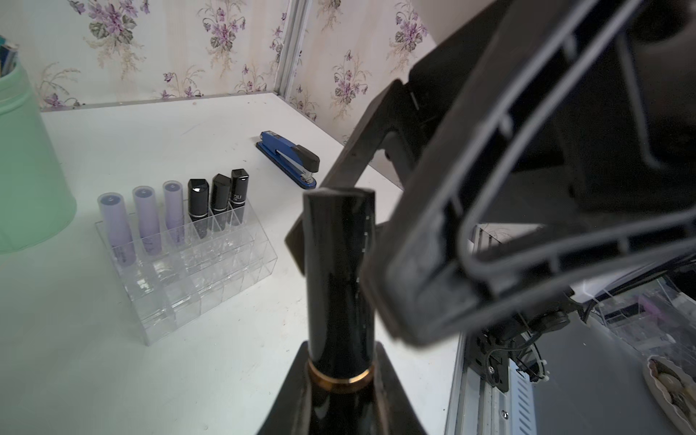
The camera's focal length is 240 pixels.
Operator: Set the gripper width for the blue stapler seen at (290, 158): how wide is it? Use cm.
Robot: Approx. 6.4 centimetres.
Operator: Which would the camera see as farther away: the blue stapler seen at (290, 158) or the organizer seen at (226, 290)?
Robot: The blue stapler.
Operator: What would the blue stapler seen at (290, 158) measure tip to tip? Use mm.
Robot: Approx. 140 millimetres.
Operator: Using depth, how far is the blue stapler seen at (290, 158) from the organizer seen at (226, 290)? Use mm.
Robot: Approx. 278 millimetres.
